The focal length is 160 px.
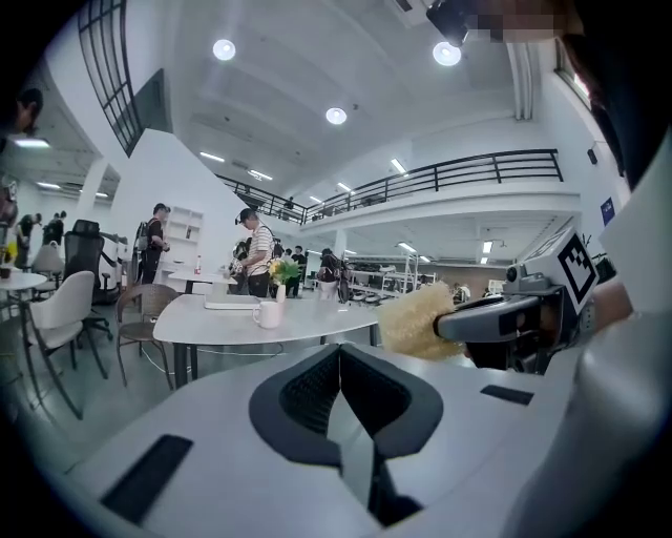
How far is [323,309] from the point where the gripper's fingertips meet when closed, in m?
0.976

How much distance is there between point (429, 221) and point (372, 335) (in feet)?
10.440

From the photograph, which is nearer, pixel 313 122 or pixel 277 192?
pixel 313 122

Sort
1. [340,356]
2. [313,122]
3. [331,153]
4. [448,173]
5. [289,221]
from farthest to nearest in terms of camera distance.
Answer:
[289,221]
[331,153]
[313,122]
[448,173]
[340,356]

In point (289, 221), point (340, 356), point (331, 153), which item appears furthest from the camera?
point (289, 221)

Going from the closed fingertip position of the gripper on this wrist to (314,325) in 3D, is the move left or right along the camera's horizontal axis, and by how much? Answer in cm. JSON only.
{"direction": "left", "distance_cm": 10.9}

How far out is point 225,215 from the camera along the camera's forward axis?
318.3cm

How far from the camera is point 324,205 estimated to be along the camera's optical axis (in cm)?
552.3

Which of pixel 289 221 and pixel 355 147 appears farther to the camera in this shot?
pixel 289 221

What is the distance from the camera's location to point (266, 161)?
5231mm

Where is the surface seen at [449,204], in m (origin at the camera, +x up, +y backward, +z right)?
(1.210, -2.524, 2.148)

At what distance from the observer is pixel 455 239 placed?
370.9 centimetres

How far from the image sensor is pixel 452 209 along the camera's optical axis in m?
2.499

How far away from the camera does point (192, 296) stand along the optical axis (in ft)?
2.291

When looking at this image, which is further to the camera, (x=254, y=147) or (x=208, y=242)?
(x=254, y=147)

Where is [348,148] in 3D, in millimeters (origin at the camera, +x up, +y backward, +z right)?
(3682, -4211, 346)

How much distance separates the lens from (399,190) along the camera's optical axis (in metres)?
3.590

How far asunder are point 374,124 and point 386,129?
36.2 centimetres

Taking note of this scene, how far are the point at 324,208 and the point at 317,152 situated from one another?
1.950m

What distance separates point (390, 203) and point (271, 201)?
14.132 ft

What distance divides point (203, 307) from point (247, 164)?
667.3cm

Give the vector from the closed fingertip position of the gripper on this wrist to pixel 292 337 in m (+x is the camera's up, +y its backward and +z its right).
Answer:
(-0.191, -0.407, -0.163)

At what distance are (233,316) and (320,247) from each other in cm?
558.9

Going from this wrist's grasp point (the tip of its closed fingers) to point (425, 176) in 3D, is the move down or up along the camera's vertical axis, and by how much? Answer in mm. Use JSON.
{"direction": "up", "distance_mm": 2139}

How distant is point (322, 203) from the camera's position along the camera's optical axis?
558.8cm

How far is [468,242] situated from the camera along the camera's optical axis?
3638 mm

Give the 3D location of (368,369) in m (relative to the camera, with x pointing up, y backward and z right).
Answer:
(-0.056, -0.077, 0.017)
